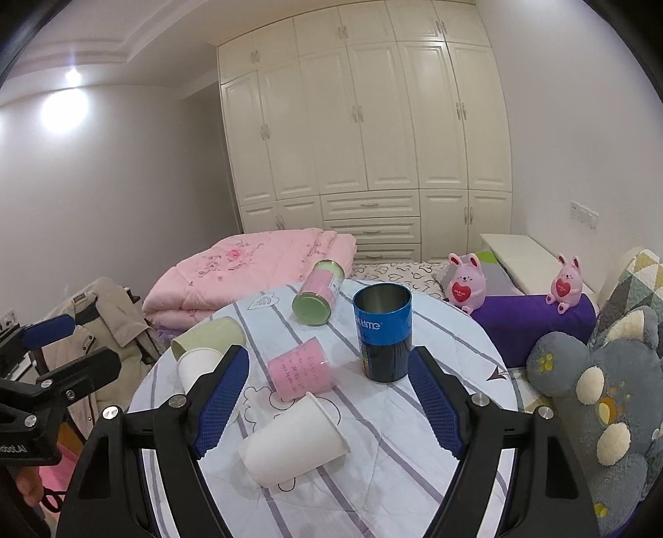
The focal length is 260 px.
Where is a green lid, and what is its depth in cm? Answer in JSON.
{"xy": [311, 309], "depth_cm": 41.9}
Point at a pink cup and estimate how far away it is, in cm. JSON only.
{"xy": [302, 371], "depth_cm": 27.6}
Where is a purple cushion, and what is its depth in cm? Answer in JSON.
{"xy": [514, 322], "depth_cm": 55.3}
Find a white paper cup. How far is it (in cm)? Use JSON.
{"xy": [302, 438], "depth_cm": 18.5}
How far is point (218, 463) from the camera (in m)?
0.21
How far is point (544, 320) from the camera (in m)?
0.52
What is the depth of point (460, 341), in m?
0.33
